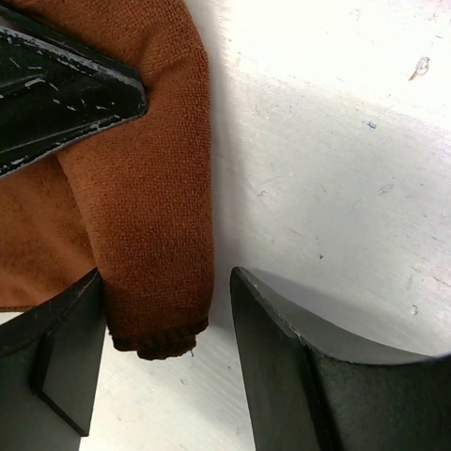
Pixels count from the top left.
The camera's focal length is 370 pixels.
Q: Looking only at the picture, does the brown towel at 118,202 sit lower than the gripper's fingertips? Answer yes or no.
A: no
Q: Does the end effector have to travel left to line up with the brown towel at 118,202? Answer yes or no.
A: yes
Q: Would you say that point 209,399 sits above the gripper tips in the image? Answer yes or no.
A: no
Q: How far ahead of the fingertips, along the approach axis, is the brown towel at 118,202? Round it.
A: 0.01 metres
